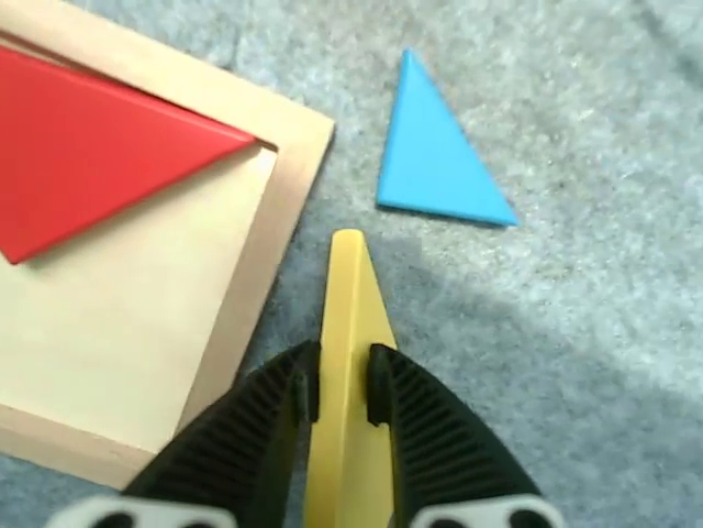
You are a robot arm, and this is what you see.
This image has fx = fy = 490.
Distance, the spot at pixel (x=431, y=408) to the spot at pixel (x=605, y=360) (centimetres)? About 6.9 centimetres apart.
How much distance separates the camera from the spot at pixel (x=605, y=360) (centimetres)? Roughly 14.2 centimetres from the viewpoint.
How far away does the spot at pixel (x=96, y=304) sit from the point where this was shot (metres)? About 0.132 metres.
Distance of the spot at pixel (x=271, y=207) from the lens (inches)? 4.6 inches.
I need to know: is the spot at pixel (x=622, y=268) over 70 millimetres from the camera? yes
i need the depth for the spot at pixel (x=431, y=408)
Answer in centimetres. Somewhere near 10.0 centimetres.
